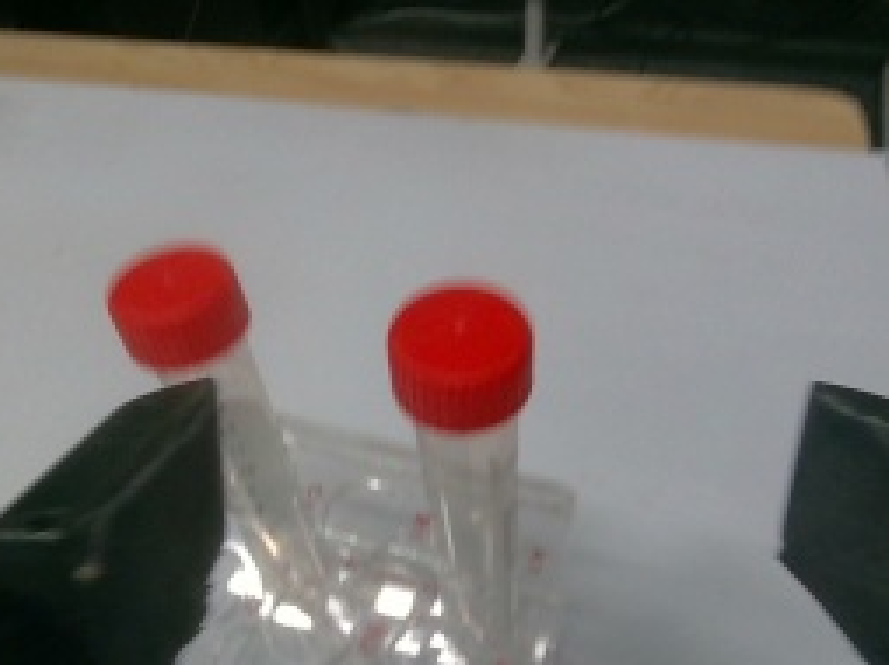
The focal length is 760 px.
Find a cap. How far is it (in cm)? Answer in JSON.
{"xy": [460, 330], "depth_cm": 10.7}
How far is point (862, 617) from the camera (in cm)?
8.0
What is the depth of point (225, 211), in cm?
35.3
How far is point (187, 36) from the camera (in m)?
1.495
